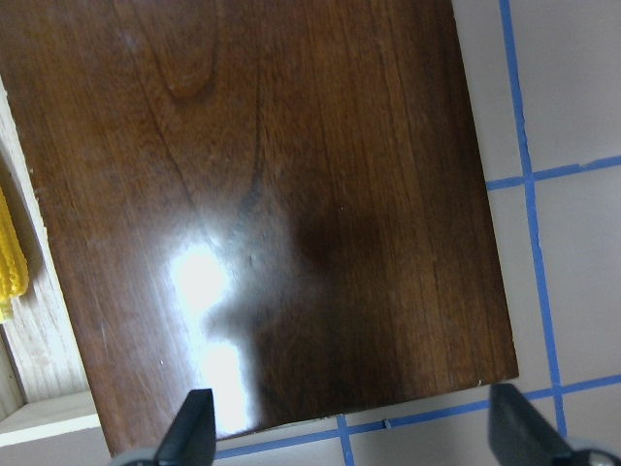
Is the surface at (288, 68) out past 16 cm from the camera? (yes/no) Yes
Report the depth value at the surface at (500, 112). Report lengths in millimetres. ~468 mm
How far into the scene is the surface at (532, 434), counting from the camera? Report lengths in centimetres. ~11.6 cm
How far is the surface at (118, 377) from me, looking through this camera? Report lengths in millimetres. ~275 mm
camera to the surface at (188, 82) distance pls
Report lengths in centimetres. ~25.8 cm
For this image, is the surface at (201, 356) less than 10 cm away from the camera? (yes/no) No
